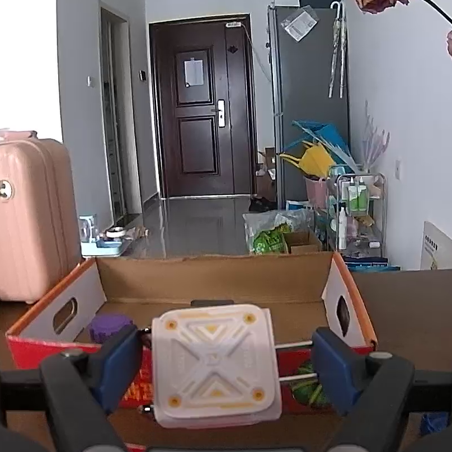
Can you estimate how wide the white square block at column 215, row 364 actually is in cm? Best guess: 3.8 cm.
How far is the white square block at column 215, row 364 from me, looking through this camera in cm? Depth: 12.2 cm.
